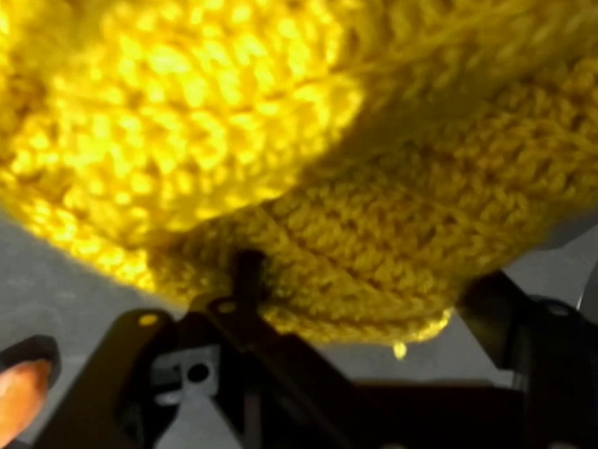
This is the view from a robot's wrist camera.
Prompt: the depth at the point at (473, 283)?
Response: 14.7 centimetres.

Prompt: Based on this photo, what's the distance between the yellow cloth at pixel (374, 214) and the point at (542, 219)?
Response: Around 4.3 centimetres.

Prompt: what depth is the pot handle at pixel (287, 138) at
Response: I can't find the pot handle in this picture.

